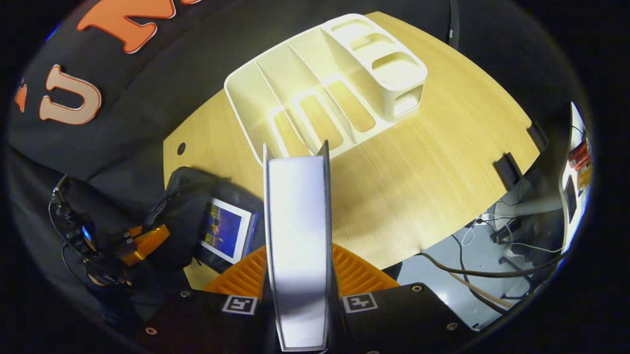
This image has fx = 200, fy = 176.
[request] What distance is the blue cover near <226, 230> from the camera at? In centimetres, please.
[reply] 42.4 cm
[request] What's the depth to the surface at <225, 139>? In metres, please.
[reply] 0.548 m
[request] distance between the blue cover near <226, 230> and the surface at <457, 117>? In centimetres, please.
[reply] 60.1 cm
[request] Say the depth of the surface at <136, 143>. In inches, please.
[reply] 23.2 in
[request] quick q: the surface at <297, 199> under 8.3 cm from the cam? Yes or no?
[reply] no
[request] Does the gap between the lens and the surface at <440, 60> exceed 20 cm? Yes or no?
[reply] yes
